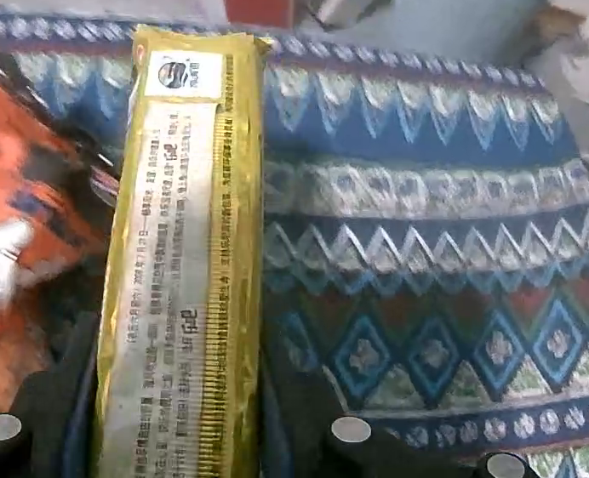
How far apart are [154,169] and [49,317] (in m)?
0.099

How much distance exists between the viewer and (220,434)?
0.290 feet

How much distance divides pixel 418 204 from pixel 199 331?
0.681ft

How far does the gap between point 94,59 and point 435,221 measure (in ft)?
0.673

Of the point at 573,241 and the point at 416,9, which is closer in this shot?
the point at 573,241

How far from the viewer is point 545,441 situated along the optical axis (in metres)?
0.235

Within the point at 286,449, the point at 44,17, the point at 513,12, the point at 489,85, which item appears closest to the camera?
the point at 286,449

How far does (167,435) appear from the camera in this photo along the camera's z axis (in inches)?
3.39

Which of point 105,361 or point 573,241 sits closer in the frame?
point 105,361

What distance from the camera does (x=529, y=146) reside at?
296 millimetres

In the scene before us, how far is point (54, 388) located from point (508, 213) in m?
0.259

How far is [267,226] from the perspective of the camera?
0.266 m

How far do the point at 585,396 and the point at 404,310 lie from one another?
0.367 ft

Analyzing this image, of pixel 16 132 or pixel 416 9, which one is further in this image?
pixel 416 9

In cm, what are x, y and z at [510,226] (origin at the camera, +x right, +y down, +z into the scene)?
(12.2, -0.5, 27.8)

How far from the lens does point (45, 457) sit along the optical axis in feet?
0.224

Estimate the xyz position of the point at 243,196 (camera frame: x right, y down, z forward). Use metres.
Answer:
(-0.011, -0.009, 0.111)

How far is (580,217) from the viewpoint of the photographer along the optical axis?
26.7cm

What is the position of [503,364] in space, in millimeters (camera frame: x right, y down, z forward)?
(111, 65, 254)

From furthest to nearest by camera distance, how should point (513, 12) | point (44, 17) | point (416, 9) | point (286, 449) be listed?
point (416, 9), point (513, 12), point (44, 17), point (286, 449)

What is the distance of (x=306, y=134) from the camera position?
0.275 m

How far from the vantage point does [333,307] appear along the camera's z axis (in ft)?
0.848
